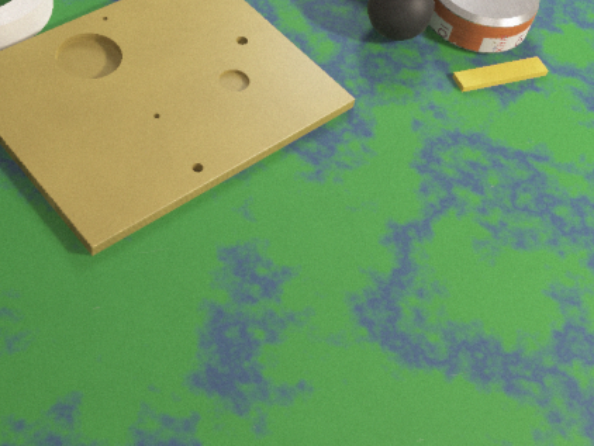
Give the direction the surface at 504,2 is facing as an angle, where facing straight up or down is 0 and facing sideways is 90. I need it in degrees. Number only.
0

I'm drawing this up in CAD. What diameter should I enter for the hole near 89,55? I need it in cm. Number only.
5

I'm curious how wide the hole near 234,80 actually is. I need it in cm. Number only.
2

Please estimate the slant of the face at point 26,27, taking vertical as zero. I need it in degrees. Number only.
0

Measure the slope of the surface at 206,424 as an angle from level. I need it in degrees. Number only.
0

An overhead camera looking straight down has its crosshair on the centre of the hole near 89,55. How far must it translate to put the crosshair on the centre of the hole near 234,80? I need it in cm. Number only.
10

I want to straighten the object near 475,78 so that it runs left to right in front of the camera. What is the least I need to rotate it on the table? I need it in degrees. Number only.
22

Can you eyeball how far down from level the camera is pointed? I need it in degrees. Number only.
53

